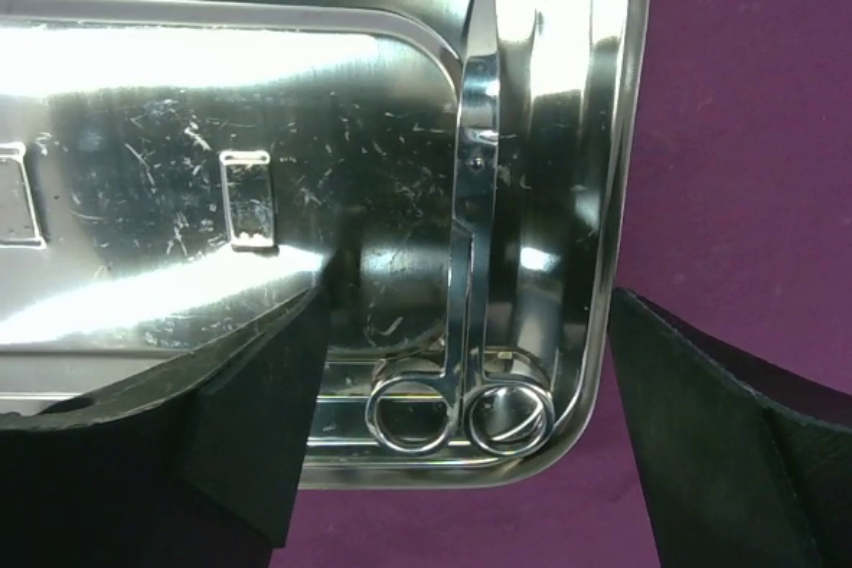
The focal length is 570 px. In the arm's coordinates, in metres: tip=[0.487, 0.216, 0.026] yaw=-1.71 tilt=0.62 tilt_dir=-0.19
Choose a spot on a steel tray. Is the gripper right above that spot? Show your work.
Steel tray: pixel (361, 88)
Spot straight below the gripper: (467, 302)
Gap right in the image ≈ -0.025 m
Gap up in the image ≈ 0.054 m
Image right, in the arm's axes = (cos(yaw), sin(yaw)) = (cos(-1.71), sin(-1.71)) = (-0.139, -0.990)
Image up, in the arm's axes = (-sin(yaw), cos(yaw)) = (0.990, -0.139)
Move = gap right × image right + gap up × image up = -0.025 × (-0.139, -0.990) + 0.054 × (0.990, -0.139) = (0.057, 0.017) m
New position = tip + move = (0.487, 0.216) + (0.057, 0.017) = (0.544, 0.233) m
Length of the move = √(0.057² + 0.017²) = 0.059 m
Lined up (within 0.02 m)? 0.059 ≥ 0.02, so no
